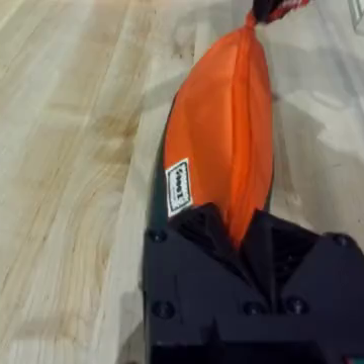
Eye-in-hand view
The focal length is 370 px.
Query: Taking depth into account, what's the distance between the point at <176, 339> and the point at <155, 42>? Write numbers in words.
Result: Three hundred ninety millimetres
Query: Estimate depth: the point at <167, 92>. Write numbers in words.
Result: Three hundred seventy-eight millimetres
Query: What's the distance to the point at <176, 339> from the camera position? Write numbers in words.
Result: One hundred fourteen millimetres
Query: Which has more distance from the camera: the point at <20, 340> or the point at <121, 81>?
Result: The point at <121, 81>
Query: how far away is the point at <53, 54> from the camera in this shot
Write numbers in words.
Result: Three hundred ninety-two millimetres
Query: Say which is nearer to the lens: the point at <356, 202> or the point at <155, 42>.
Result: The point at <356, 202>
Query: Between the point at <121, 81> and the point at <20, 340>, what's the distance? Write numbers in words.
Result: Two hundred sixty-five millimetres
